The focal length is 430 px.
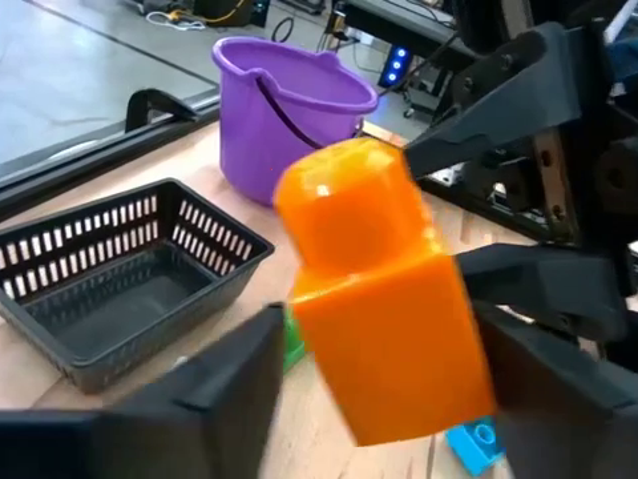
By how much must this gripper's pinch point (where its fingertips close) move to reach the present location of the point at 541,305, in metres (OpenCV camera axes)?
(0.053, 0.000, 0.021)

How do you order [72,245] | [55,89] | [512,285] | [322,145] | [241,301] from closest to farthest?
[512,285] → [72,245] → [241,301] → [322,145] → [55,89]

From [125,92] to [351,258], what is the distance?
2.802 metres

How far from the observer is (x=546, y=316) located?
13.2 centimetres

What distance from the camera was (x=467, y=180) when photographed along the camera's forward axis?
23.64 inches

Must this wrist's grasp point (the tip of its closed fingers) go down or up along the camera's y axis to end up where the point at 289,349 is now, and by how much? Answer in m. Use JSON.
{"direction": "down", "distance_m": 0.054}

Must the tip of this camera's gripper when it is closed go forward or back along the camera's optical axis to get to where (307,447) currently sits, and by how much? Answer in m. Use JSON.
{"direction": "forward", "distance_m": 0.154}

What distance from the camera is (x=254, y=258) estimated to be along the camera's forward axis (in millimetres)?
306

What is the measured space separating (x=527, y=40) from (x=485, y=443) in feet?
0.818

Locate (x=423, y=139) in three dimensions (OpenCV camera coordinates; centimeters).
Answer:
(3.0, -2.9, 12.4)

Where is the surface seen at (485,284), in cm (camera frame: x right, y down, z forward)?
(5.3, 1.4, 13.4)

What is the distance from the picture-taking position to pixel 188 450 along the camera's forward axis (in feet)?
0.174

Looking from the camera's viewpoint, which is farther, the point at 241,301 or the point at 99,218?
the point at 241,301

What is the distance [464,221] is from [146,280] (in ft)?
1.349

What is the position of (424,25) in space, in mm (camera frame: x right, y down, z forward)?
(243, -489, 976)

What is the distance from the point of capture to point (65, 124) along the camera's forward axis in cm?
207.6

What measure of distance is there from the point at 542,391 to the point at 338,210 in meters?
0.047

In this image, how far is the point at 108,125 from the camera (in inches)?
85.81

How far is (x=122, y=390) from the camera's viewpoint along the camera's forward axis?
25.9cm

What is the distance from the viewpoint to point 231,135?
0.421m

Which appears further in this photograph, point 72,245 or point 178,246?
point 178,246

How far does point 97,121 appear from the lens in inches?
85.81

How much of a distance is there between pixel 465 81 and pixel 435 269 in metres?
0.107

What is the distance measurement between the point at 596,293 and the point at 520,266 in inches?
0.90

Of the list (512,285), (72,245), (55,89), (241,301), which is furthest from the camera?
(55,89)

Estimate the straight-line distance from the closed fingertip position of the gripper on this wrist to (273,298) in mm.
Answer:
254

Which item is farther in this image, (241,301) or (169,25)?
(169,25)
